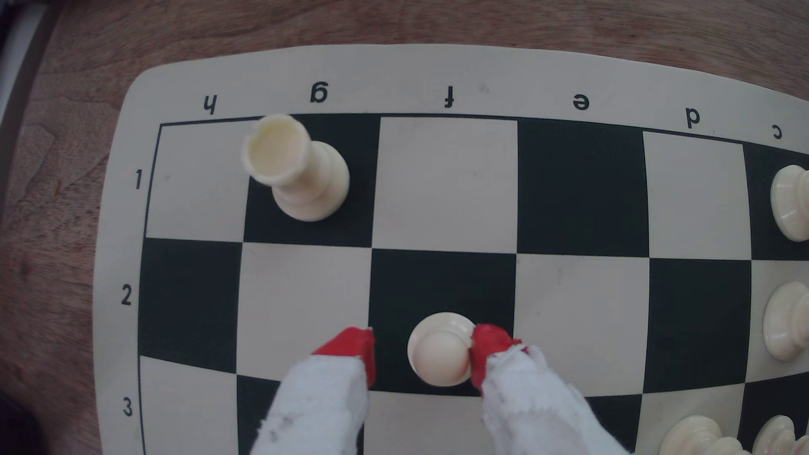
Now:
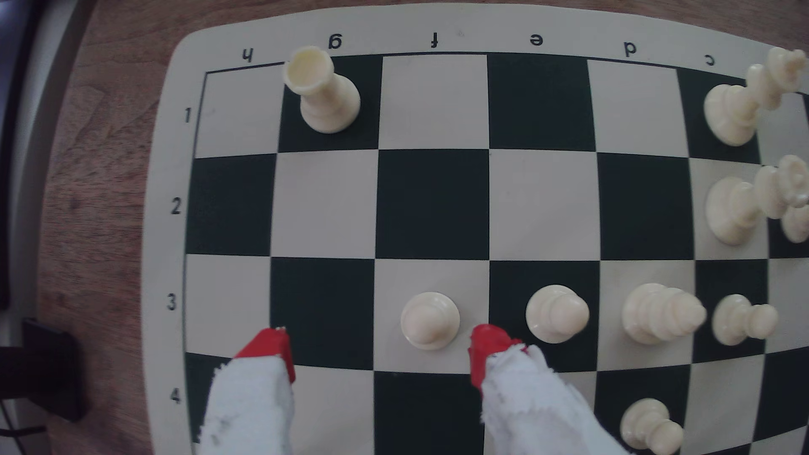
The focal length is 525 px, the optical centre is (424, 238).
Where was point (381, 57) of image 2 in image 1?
[378, 118]
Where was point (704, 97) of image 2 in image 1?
[771, 182]
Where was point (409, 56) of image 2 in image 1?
[416, 118]
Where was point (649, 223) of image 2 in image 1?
[701, 343]
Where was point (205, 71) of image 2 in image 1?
[160, 123]
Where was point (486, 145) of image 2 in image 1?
[512, 248]
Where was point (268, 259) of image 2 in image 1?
[234, 377]
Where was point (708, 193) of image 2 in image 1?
[768, 302]
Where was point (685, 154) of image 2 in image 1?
[748, 256]
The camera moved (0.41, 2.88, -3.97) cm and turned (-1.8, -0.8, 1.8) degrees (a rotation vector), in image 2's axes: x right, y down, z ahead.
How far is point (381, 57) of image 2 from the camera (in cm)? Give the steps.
Match in image 1: (378, 118)
Lens distortion: too large to triangulate
Estimated depth ≈ 17.9 cm
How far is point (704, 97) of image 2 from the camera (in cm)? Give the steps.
Match in image 1: (771, 182)
Lens distortion: too large to triangulate
Estimated depth ≈ 16.7 cm
